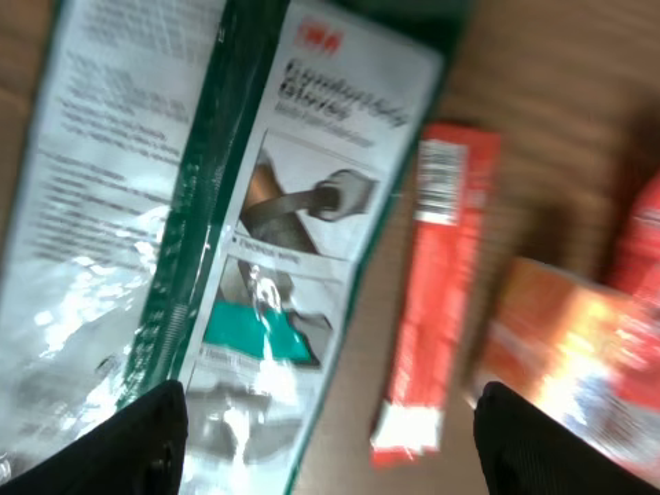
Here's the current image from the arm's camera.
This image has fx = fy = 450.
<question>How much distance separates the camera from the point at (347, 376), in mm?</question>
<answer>204 millimetres</answer>
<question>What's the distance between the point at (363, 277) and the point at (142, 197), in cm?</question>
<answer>9.4 centimetres</answer>
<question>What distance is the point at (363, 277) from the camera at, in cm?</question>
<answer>19.3 centimetres</answer>
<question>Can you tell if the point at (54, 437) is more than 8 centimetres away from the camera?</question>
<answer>yes</answer>
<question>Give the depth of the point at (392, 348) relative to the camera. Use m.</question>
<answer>0.204 metres</answer>
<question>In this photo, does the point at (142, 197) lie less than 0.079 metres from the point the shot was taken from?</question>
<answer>no</answer>
